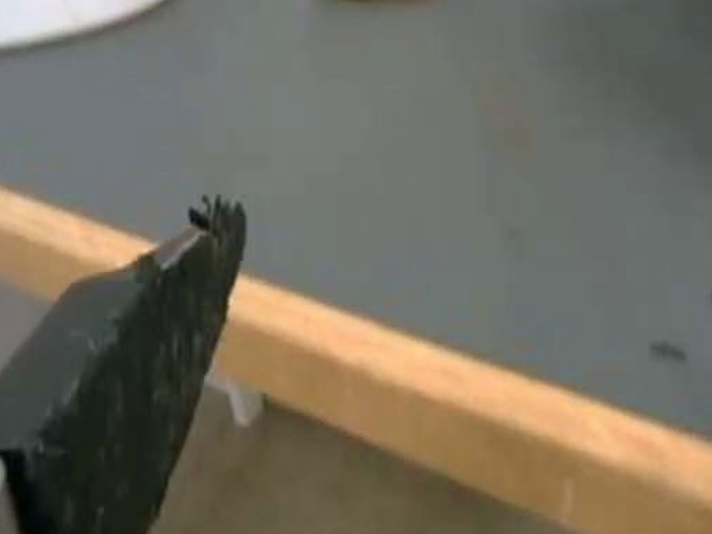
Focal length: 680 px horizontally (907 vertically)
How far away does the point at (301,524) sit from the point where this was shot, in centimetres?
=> 120.8 centimetres.
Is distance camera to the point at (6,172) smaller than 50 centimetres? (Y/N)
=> Y.
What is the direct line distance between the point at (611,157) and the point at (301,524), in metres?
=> 1.015 metres.
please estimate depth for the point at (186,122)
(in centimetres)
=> 36.3 centimetres.
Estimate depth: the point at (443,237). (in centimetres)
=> 26.0 centimetres.
